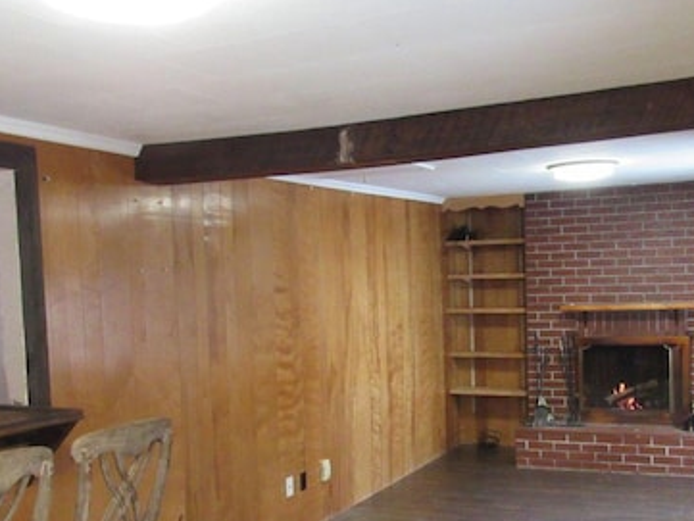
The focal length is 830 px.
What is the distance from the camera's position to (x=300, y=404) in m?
4.93

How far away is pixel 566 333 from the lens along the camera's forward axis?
22.1ft

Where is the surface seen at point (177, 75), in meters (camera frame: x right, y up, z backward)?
(-0.51, 0.55, -2.59)

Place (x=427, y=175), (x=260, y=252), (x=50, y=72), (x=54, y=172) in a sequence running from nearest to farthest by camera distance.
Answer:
(x=50, y=72), (x=54, y=172), (x=260, y=252), (x=427, y=175)

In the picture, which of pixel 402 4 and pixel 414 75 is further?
pixel 414 75

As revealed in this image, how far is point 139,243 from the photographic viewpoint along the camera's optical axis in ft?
12.4

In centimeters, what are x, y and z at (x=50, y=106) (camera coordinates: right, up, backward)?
(-102, 53, -299)

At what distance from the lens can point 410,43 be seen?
228 centimetres

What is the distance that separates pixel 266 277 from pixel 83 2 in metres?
3.00

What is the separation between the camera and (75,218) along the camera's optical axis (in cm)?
347

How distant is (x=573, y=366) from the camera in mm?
6684

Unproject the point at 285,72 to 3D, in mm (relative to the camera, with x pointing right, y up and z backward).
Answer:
(-182, 559, -2560)

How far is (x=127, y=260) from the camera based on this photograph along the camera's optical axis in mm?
3714

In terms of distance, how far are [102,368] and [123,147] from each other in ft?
3.16

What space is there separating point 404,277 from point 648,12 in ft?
14.7

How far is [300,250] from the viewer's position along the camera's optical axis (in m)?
5.04

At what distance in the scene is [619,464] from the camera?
20.1ft

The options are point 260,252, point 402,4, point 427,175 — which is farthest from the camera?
point 427,175

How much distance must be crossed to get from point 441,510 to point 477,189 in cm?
249

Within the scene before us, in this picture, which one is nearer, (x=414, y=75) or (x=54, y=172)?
(x=414, y=75)

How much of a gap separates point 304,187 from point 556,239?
102 inches

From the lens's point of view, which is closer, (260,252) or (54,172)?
(54,172)

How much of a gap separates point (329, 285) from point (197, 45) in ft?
10.3
